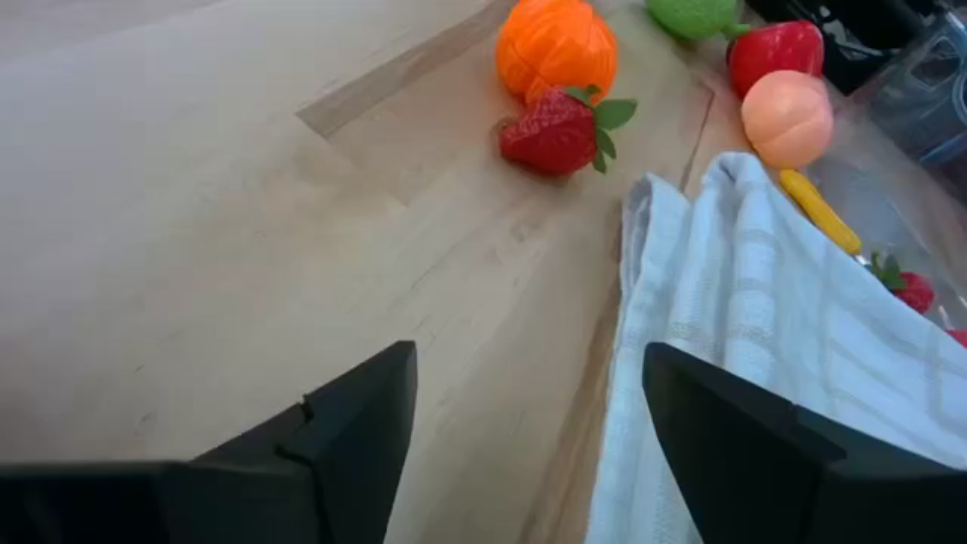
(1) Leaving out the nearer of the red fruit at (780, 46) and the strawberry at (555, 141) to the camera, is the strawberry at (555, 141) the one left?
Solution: no
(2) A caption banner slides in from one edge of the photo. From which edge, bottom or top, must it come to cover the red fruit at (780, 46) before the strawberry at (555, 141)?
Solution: top
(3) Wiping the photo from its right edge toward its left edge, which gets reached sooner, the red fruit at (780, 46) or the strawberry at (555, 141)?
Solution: the red fruit
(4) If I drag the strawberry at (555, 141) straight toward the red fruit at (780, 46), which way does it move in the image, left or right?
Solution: right
